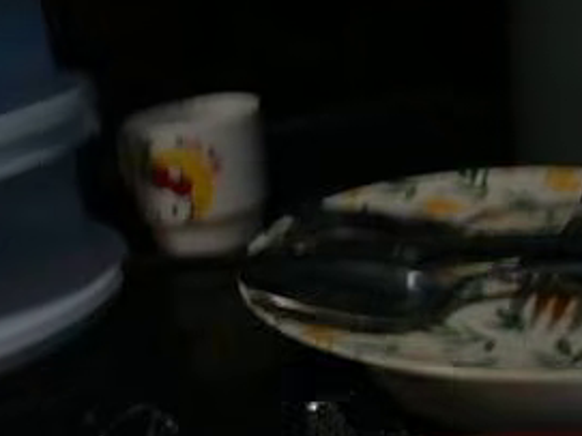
The camera sees the spot at (x=224, y=237) at a depth of 20 inches.
In camera coordinates, the spot at (x=484, y=220) has a depth of 15 inches.
In camera coordinates, the spot at (x=572, y=409) has a depth of 10 inches.
